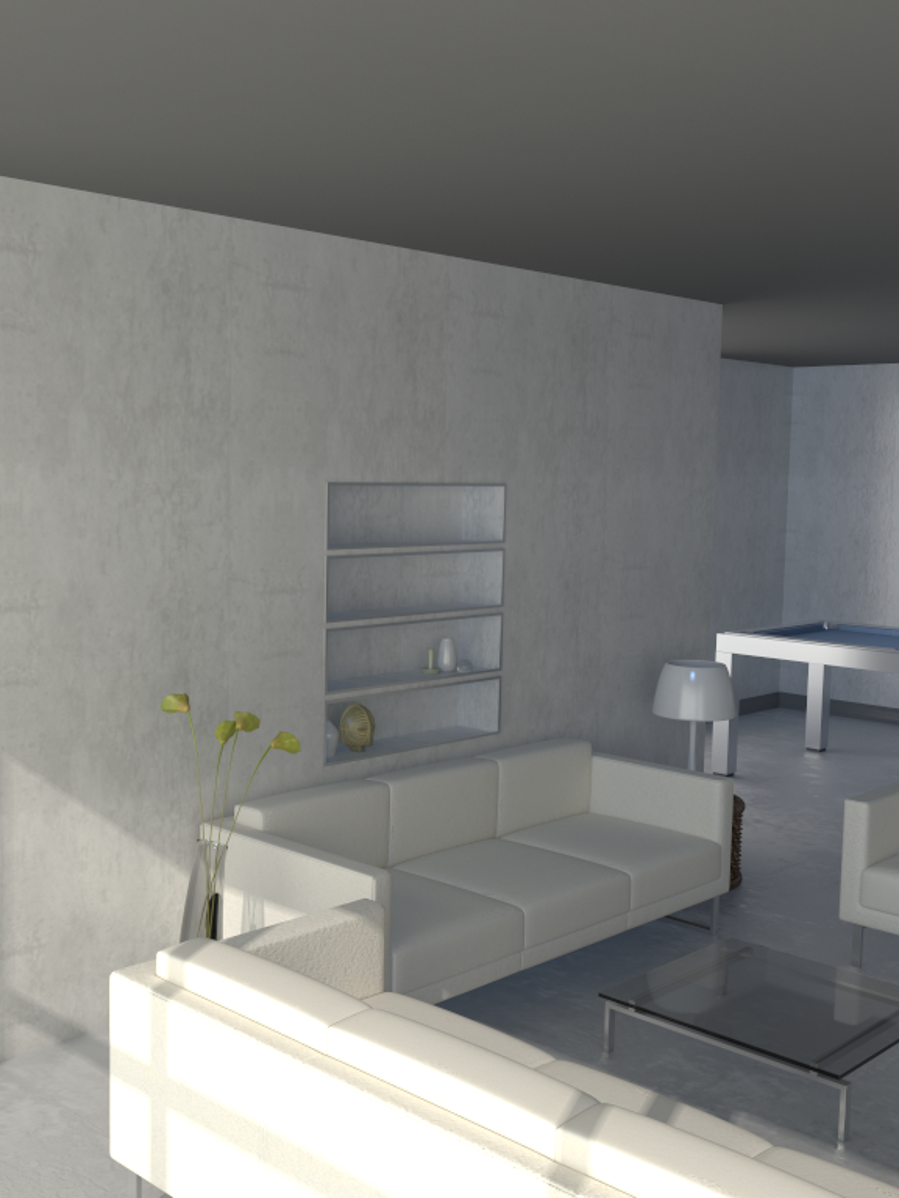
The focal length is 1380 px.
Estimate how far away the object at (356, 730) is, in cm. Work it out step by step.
Opposite edges: (356, 702), (356, 752)
Real size ≈ 18.1 cm
Size in the image = 752 − 702 = 50 px
Distance from the camera = focal length × real size ÷ size in the image = 1380 × 18.1 ÷ 50 = 499.6 cm
